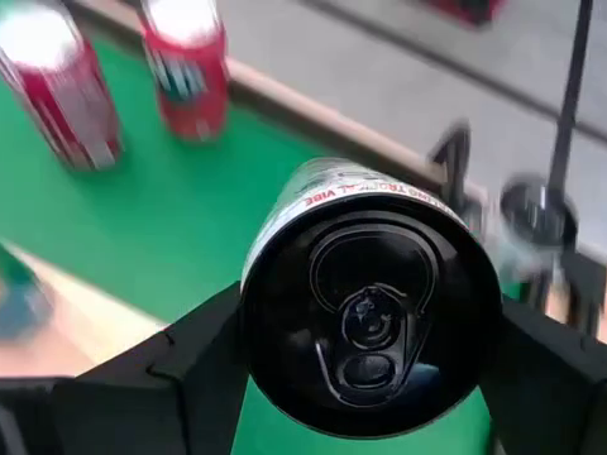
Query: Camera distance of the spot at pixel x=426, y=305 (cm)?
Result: approx. 8.8 cm
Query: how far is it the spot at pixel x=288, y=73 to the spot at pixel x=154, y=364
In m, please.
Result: approx. 1.670 m
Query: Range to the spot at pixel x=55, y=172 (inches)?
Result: approx. 15.1 in
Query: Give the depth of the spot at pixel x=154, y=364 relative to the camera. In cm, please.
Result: approx. 6.4 cm
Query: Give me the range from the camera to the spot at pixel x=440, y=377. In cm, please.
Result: approx. 9.1 cm
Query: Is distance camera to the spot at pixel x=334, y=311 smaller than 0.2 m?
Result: yes
